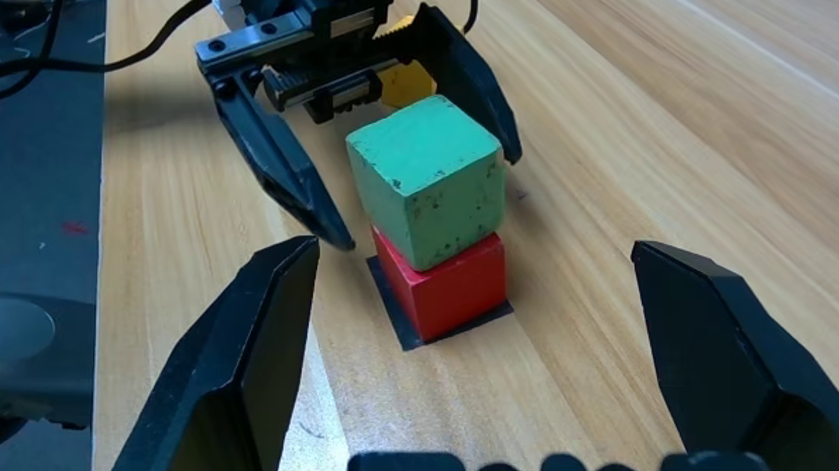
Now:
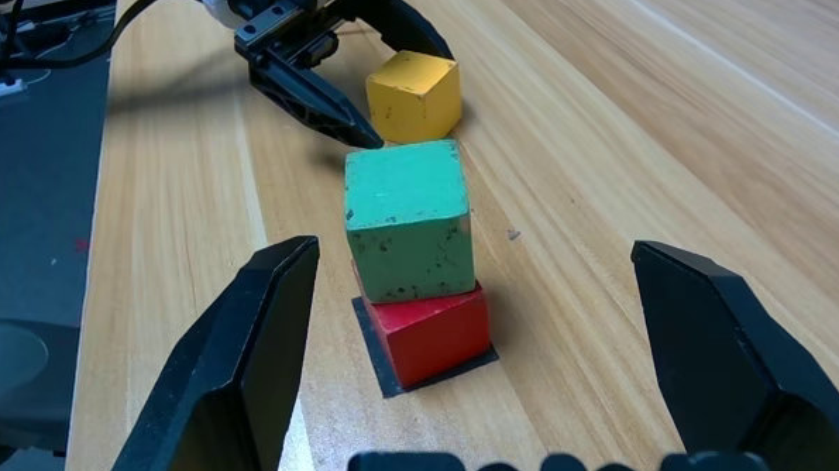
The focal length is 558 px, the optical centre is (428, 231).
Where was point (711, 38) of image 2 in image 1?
[709, 4]
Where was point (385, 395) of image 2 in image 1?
[405, 348]
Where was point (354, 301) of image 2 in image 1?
[369, 260]
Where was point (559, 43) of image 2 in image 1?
[559, 10]
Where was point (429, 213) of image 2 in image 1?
[452, 164]
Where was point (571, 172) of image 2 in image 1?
[577, 135]
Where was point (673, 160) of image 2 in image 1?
[675, 121]
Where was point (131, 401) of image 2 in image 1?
[153, 360]
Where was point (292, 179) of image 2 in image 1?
hidden
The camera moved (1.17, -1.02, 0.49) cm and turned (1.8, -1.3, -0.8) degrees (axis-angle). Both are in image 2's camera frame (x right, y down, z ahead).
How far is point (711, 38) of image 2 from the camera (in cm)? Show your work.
Same point in image 1: (709, 4)
Lens distortion: small
With the camera's turn undone = (709, 4) rotated by (-1.8, 1.3, 0.8) degrees = (725, 26)
Parallax in x = 725 - 711 = 14 px
Pixels from centre = 725 - 428 = 297 px
Depth = (focal length * move right - pixels from centre * move ahead) / parallax = (558 * 1.17 - 297 * 0.49) / 14 = (652.86 - 145.53) / 14 = 507.33 / 14 = 36.2 cm
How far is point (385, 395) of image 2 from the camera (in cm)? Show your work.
Same point in image 1: (405, 348)
Lens distortion: small
With the camera's turn undone = (405, 348) rotated by (-1.8, 1.3, 0.8) degrees = (416, 366)
Parallax in x = 416 - 385 = 31 px
Pixels from centre = 416 - 428 = -12 px
Depth = (focal length * move right - pixels from centre * move ahead) / parallax = (558 * 1.17 - (-12) * 0.49) / 31 = (652.86 - (-5.88)) / 31 = 658.74 / 31 = 21.2 cm
